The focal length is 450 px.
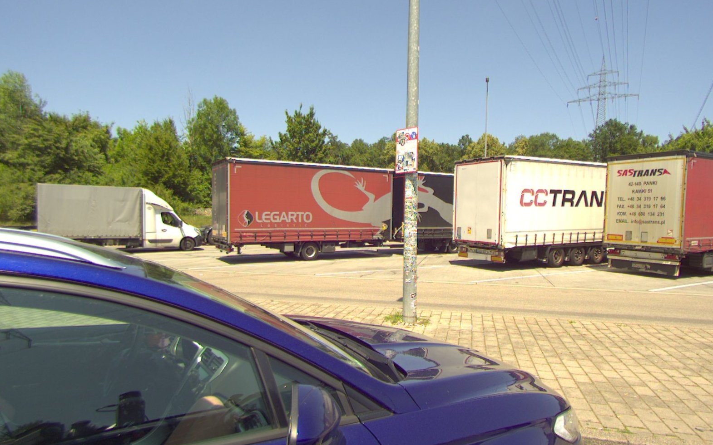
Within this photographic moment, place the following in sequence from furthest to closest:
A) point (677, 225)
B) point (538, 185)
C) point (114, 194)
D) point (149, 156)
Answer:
point (149, 156) → point (114, 194) → point (538, 185) → point (677, 225)

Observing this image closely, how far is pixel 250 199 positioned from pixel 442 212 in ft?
33.0

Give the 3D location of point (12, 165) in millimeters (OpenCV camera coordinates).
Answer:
(-27742, -4421, 35940)

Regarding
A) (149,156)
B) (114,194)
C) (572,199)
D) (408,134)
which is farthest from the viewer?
(149,156)

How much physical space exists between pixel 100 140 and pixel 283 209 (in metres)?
35.2

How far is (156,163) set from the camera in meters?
36.2

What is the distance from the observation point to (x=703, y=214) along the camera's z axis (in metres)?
15.1

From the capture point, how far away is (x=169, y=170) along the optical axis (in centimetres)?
3613

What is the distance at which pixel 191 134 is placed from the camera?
45856 millimetres

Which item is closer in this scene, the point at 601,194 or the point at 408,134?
the point at 408,134

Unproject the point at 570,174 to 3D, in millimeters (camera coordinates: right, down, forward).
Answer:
(8471, -1812, 17878)

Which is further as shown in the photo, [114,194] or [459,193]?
[114,194]

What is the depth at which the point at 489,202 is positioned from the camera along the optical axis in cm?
1630

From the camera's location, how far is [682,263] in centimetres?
1796

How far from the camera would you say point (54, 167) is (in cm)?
3606

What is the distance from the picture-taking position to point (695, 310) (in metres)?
8.56

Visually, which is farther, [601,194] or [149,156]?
[149,156]

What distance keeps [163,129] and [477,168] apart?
118ft

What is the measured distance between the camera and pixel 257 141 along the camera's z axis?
142 ft

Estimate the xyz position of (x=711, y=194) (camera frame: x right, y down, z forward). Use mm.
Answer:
(12135, -925, 15463)

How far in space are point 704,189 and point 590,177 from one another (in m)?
4.03

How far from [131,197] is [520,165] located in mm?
17917

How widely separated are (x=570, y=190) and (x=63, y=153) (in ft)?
123
